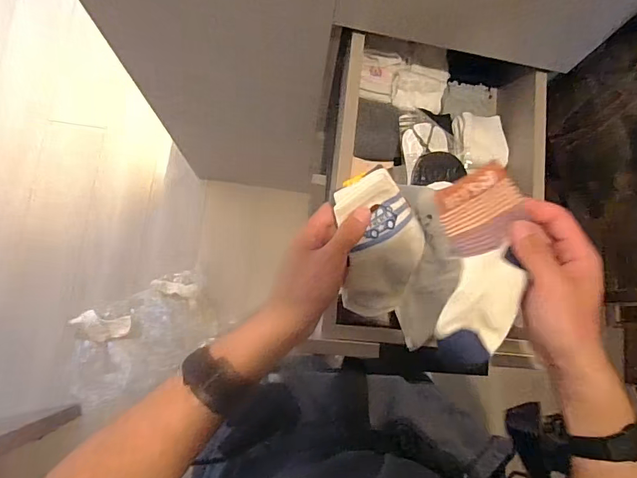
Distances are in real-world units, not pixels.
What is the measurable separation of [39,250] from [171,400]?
1.330 metres

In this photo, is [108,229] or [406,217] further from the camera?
[108,229]

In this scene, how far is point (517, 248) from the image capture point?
1.108 ft

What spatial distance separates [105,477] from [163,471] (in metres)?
0.040

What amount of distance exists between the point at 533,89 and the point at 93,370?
1.351 m

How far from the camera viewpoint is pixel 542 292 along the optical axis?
0.324 meters

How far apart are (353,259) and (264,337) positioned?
4.62 inches

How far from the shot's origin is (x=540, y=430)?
346 millimetres

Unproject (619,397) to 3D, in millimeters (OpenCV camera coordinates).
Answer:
(234, 123, 313)

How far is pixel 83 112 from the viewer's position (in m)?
1.521

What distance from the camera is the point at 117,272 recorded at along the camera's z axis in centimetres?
148.9

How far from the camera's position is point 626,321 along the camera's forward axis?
1427 millimetres

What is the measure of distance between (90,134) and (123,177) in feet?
0.555

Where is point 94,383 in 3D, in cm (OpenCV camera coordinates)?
(-63.9, 41.8, 136.6)

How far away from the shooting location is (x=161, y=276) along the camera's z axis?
1495 millimetres

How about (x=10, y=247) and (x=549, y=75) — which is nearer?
(x=549, y=75)

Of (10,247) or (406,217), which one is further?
(10,247)

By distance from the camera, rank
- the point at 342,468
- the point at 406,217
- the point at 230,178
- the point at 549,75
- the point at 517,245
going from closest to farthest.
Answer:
1. the point at 517,245
2. the point at 342,468
3. the point at 406,217
4. the point at 549,75
5. the point at 230,178

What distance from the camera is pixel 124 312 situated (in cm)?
143.0

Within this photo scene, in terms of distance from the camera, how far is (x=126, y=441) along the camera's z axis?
1.183 feet

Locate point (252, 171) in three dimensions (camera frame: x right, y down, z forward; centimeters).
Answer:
(-15.4, -16.4, 108.7)

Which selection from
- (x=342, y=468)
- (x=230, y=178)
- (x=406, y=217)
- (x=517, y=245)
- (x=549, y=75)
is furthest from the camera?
(x=230, y=178)

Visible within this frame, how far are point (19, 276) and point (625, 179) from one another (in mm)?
1789
